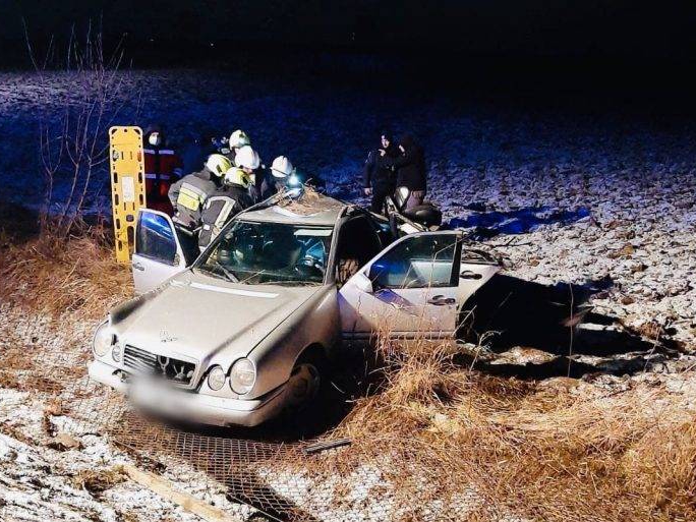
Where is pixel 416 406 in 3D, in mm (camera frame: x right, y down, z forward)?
(489, 1036, 5512)

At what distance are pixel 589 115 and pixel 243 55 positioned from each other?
10.6 meters

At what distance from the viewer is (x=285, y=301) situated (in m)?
5.56

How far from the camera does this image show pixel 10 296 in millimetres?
7753

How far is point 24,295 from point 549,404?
5159mm

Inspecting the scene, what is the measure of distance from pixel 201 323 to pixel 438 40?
838 inches

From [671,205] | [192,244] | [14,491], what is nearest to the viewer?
[14,491]

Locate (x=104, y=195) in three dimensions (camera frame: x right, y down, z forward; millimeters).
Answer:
(-3788, -1012, 12026)

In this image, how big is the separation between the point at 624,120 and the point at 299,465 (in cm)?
1550

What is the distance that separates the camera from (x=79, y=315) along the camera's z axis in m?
7.32

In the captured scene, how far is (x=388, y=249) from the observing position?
19.9 ft

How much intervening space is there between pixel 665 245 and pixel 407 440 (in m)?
5.94

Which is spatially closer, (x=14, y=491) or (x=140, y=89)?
(x=14, y=491)

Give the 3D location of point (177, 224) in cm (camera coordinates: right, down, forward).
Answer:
(-164, -35, 746)

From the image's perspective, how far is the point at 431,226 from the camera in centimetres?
821

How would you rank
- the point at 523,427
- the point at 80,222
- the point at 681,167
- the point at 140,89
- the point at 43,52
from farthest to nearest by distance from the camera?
the point at 43,52 > the point at 140,89 > the point at 681,167 > the point at 80,222 > the point at 523,427

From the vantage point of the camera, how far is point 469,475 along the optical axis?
15.9ft

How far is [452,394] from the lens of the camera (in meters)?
5.72

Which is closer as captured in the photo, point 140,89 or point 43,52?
point 140,89

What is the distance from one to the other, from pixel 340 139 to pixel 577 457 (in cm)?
1181

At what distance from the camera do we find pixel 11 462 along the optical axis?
15.4 feet

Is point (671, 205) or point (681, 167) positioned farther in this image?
point (681, 167)

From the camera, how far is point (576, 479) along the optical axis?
4.78 metres
